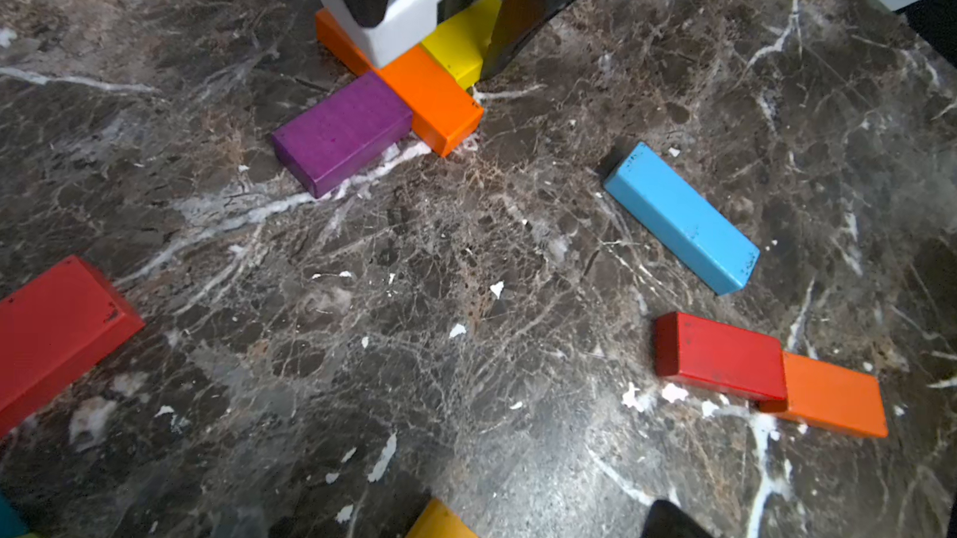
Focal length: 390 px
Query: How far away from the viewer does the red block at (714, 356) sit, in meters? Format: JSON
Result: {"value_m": 0.184}
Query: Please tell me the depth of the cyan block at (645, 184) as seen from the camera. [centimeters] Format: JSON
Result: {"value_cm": 20.4}
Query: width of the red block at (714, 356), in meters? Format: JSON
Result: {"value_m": 0.032}
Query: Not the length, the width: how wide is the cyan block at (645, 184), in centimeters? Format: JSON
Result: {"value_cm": 3.1}
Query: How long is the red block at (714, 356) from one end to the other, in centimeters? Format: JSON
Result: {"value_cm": 6.5}
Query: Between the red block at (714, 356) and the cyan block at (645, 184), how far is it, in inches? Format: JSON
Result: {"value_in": 3.5}
